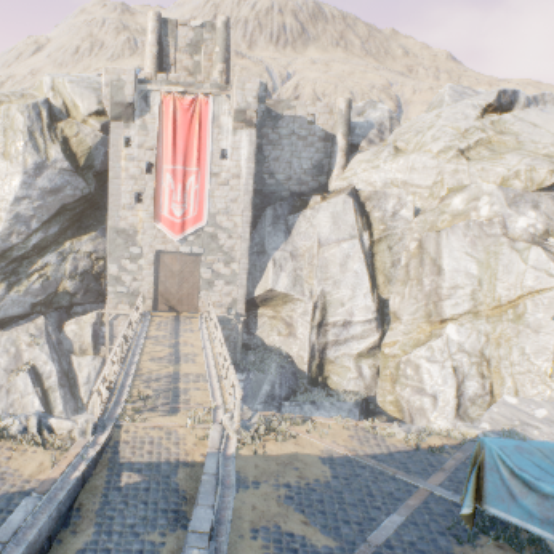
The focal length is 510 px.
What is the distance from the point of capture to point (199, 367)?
840 inches

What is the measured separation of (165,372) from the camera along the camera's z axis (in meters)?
20.3

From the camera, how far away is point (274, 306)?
112 ft

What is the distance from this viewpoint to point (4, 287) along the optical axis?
30.1m

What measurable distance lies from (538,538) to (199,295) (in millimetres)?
24430

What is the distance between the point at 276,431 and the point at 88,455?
571 cm

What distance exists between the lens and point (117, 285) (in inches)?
1256

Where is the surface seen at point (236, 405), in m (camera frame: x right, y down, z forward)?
(-1.33, 4.02, 15.70)

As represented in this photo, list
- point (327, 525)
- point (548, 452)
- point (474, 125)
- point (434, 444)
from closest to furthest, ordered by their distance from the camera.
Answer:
point (548, 452)
point (327, 525)
point (434, 444)
point (474, 125)

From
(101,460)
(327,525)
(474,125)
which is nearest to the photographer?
(327,525)

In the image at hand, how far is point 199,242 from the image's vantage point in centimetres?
3262

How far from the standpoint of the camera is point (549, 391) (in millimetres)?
24066

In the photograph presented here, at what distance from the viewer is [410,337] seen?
30.1 meters

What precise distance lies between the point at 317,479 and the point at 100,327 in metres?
24.0

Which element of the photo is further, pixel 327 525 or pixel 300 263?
pixel 300 263

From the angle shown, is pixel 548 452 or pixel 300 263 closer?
pixel 548 452

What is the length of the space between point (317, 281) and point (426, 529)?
2247cm

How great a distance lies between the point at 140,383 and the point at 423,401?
1535cm

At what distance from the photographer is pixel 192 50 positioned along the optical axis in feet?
119

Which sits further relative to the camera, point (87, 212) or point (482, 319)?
point (87, 212)

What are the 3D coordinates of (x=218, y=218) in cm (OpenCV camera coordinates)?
(-389, -368, 3266)

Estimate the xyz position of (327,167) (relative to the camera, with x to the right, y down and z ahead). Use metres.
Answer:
(3.19, -7.48, 36.62)

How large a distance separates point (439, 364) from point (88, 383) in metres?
20.4
